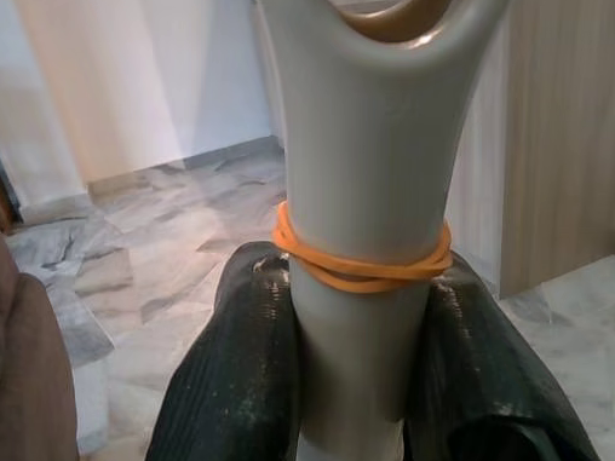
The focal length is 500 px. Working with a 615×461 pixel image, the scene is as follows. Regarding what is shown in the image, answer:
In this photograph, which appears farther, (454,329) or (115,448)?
(115,448)

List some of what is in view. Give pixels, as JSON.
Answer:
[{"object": "orange rubber band", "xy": [358, 260]}]

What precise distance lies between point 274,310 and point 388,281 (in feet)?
0.058

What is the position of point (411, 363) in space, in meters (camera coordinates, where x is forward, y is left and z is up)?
(0.077, -0.016, -0.021)

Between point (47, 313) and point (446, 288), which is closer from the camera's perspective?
point (446, 288)

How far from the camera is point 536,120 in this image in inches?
47.43

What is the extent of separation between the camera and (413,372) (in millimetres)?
79

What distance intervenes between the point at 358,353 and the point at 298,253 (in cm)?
1.8

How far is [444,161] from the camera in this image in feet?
0.203

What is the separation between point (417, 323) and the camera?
0.234ft

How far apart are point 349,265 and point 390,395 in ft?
0.096

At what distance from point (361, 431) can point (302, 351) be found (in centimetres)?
2.1

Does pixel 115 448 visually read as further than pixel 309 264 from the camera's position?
Yes

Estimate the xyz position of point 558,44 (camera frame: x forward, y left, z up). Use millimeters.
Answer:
(1138, -585, 434)

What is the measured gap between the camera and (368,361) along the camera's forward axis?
7.2cm

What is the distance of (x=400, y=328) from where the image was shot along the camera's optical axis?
69mm

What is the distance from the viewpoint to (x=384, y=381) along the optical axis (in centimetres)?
7.6

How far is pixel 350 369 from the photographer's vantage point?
0.073m
